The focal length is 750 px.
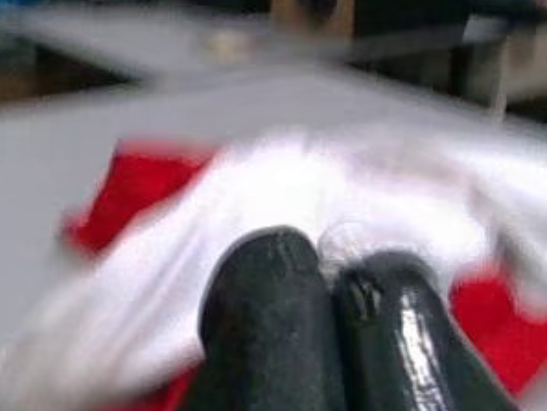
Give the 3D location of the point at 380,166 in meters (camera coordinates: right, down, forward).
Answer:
(0.082, -0.029, 0.583)

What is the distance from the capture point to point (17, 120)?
0.87m

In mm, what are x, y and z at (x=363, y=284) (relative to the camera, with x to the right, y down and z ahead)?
(10, 9, 81)

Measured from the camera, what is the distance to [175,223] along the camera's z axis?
0.43 m

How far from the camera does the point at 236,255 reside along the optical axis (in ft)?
0.30

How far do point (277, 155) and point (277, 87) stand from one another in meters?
0.42

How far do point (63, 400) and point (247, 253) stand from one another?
28.9 centimetres

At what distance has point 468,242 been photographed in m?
0.53

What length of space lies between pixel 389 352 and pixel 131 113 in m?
0.82

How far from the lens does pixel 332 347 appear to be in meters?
0.07

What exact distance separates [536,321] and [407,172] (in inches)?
6.83

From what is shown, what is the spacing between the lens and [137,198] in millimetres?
528

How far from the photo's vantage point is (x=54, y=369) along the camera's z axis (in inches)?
13.91

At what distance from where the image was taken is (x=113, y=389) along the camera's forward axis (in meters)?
0.34

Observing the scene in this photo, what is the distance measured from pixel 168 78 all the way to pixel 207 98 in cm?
14.4

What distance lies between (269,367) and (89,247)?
46.8 centimetres

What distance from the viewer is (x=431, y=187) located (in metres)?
0.57

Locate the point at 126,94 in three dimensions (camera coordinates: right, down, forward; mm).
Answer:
(-179, -133, 903)
